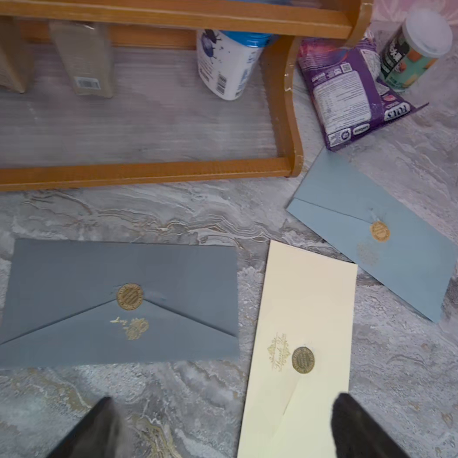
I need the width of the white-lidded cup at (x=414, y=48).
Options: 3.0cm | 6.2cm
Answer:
6.2cm
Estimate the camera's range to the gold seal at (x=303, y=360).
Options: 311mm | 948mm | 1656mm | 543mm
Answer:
311mm
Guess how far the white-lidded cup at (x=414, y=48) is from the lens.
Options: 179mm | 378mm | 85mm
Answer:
378mm
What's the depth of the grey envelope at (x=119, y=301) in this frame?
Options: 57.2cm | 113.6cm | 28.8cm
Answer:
28.8cm
